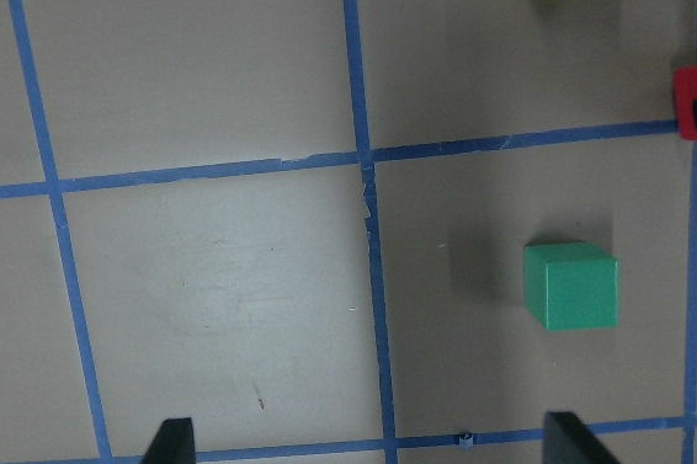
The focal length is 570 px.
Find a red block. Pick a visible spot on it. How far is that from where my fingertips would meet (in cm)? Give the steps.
Where the fingertips would meet: pixel (364, 427), depth ≈ 16.0 cm
Red block: pixel (692, 79), depth ≈ 37.7 cm
Forward = object depth − fingertip depth = 37.7 − 16.0 = 21.7 cm
Right of the fingertips ≈ 23.4 cm
Down from the fingertips ≈ -15.2 cm
Distance = √(forward² + right² + down²) = √(21.7² + 23.4² + (-15.2)²) = 35.3 cm
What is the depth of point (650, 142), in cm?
41.4
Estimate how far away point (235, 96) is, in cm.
41.8
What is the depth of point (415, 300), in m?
0.446
